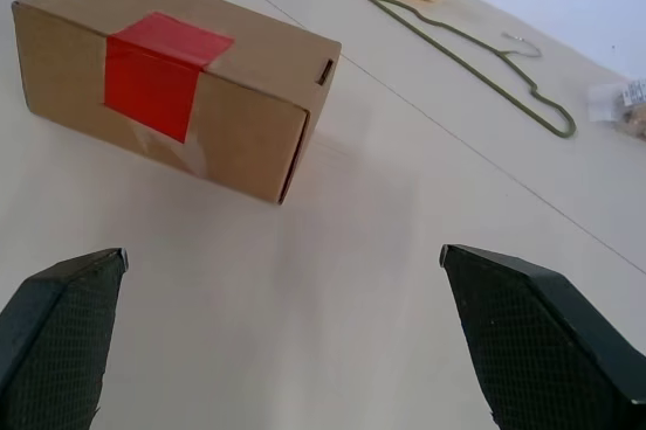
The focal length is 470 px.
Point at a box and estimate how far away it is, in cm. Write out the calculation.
Location: (201, 84)
Opposite edges: (14, 17), (314, 125)
Span in pixels = sqrt((314 - 14)**2 + (125 - 17)**2) = 319 px
Real span ~ 14.3 cm
Depth = focal length * real span / span in pixels = 470 * 14.3 / 319 = 21.1 cm
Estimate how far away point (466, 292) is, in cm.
9.5
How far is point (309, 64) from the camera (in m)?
0.23
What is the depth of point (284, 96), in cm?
20.1
